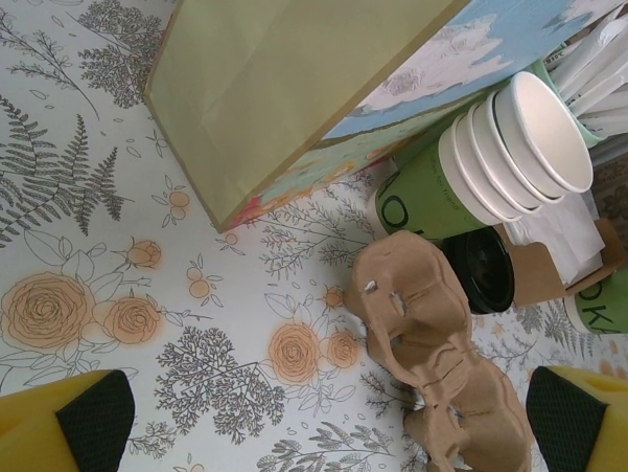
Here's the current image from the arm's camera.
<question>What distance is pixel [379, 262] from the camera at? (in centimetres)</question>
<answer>30.4 centimetres</answer>
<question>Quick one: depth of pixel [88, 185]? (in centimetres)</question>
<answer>24.2 centimetres</answer>
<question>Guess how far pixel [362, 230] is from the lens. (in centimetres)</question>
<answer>35.6 centimetres</answer>
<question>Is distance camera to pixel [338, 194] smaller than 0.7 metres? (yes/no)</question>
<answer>yes</answer>
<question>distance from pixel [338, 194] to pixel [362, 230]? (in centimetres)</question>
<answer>3.8 centimetres</answer>
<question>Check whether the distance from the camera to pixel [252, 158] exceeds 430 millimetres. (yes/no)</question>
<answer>no</answer>
